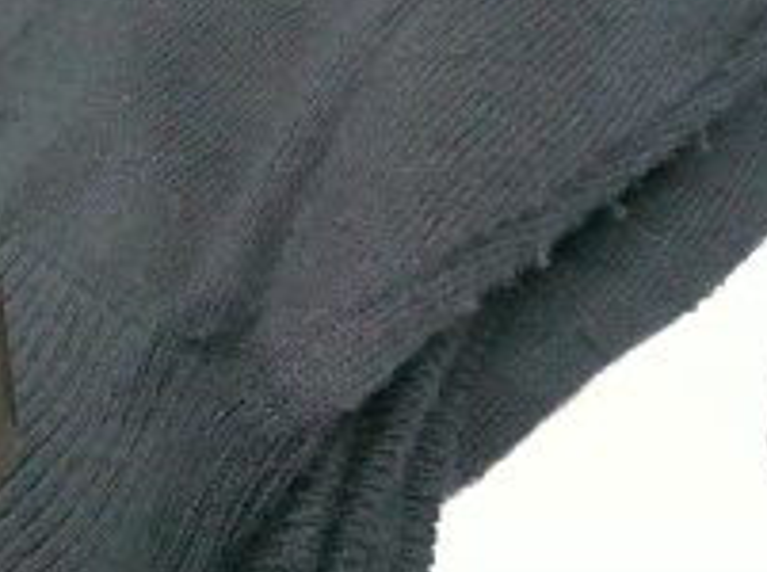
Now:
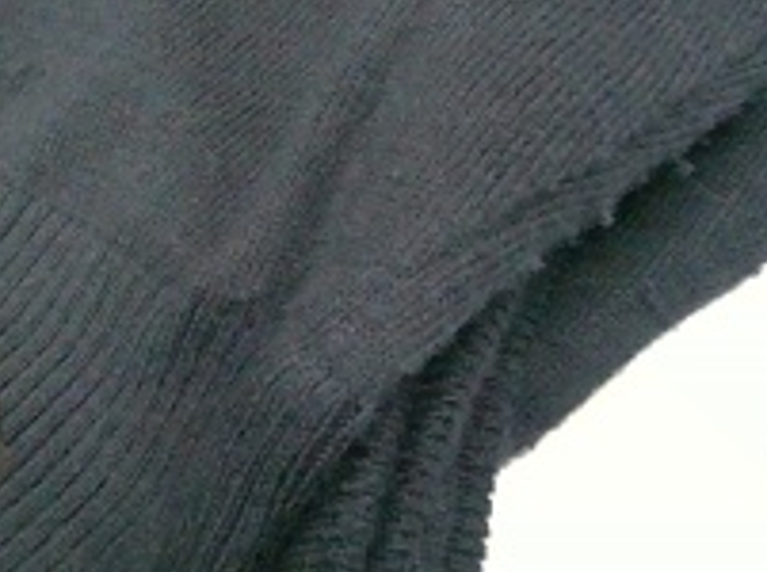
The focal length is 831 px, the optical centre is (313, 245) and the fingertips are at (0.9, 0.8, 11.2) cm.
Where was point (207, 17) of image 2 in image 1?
[173, 65]
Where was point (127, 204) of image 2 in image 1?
[95, 245]
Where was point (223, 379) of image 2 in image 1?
[180, 414]
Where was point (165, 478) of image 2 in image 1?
[126, 510]
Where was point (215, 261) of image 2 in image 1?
[175, 300]
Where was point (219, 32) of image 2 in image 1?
[184, 80]
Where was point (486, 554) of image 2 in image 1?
out of view
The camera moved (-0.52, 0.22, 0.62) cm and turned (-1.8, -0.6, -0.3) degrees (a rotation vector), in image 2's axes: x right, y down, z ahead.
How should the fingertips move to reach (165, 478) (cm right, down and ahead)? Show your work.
Match in image 1: (126, 510)
Lens distortion: small
Corrected for the turn = (126, 510) rotated by (1.8, 0.6, 0.3) degrees = (136, 480)
Disparity in x = 136 - 165 = -29 px
Pixels from centre = 136 - 313 = -177 px
Depth = (focal length · move right - pixels from centre · move ahead) / disparity = (831 · (-0.52) - (-177) · 0.62) / (-29) = (-432.12 - (-109.74)) / (-29) = -322.38 / (-29) = 11.1 cm
Right of the camera = (x - centre x) · depth / focal length = (165 - 313) · 11.1 / 831 = -2.0 cm
Down from the camera = (y - centre y) · depth / focal length = (478 - 245) · 11.1 / 831 = 3.1 cm
From the fingertips = (right, down, depth) - fingertips = (-2.0, 3.1, 11.1) - (0.9, 0.8, 11.2) = (-2.9, 2.3, -0.1) cm
Is that point where the fingertips would close? no
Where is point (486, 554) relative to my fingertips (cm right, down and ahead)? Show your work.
Match in image 1: out of view, so can't triangulate
Depth ≈ 10.5 cm
Right of the camera = (x - centre x) · depth / focal length = (486 - 313) · 10.5 / 831 = 2.2 cm
Down from the camera = (y - centre y) · depth / focal length = (554 - 245) · 10.5 / 831 = 3.9 cm
From the fingertips = (right, down, depth) - fingertips = (2.2, 3.9, 10.5) - (0.9, 0.8, 11.2) = (1.3, 3.1, -0.7) cm
Is that point where the fingertips would close? no
